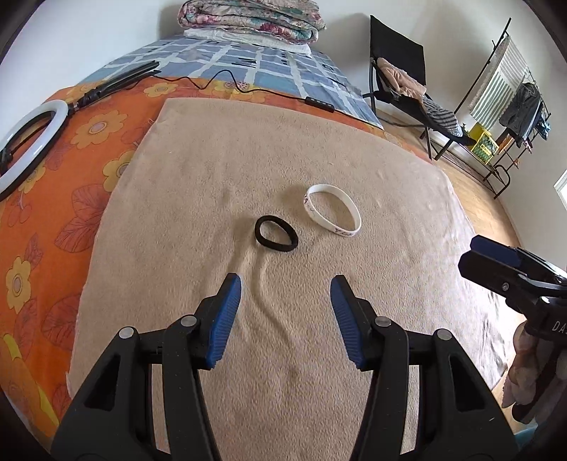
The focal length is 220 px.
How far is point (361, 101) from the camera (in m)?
0.622
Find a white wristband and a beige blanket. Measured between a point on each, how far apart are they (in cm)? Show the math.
White wristband: at (319, 188), depth ≈ 24.8 cm
Beige blanket: at (215, 165), depth ≈ 22.7 cm
Difference in the image plane ≈ 11.9 cm
Depth difference = 24.8 - 22.7 = 2.1 cm
Straight-line distance = √(difference in the image plane² + depth difference²) = √(11.9² + 2.1²) = 12.1 cm
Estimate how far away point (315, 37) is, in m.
0.792
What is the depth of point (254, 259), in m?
0.182
